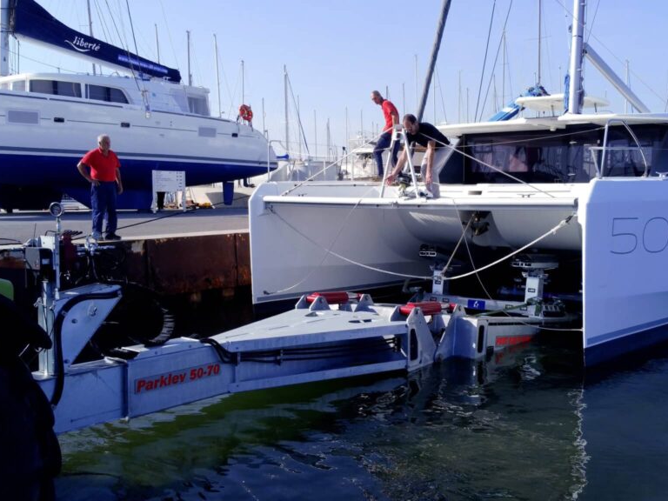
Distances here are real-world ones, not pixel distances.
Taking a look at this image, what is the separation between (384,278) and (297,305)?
2446 mm

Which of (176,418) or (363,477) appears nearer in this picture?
(363,477)

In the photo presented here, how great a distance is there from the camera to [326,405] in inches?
211

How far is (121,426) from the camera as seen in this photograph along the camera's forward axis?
482 cm

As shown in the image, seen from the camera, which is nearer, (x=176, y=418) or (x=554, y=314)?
(x=176, y=418)

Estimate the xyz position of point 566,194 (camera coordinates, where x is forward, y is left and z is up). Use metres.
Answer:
(6.51, -2.22, 0.53)

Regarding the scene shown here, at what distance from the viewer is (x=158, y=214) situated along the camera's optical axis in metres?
16.2

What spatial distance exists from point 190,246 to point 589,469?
630 centimetres

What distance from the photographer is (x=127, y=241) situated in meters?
8.56

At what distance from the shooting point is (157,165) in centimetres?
1771

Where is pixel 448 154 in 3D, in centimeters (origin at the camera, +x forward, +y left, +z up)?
(840, -140, 117)

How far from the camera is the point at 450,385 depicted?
5.75 meters

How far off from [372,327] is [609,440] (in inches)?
73.5

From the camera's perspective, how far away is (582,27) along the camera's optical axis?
8007mm

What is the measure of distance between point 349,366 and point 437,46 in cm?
621

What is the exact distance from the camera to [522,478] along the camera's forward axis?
13.2ft

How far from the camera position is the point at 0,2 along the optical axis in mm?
15940

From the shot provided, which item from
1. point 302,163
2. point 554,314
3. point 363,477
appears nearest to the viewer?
point 363,477

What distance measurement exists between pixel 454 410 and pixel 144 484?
2.33 meters

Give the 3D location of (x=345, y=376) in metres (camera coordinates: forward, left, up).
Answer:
(5.20, -0.09, -0.95)

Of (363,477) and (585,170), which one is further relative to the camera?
(585,170)

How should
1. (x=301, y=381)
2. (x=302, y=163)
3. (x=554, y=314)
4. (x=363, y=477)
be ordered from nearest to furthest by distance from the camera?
1. (x=363, y=477)
2. (x=301, y=381)
3. (x=554, y=314)
4. (x=302, y=163)

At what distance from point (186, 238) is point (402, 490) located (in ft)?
19.9
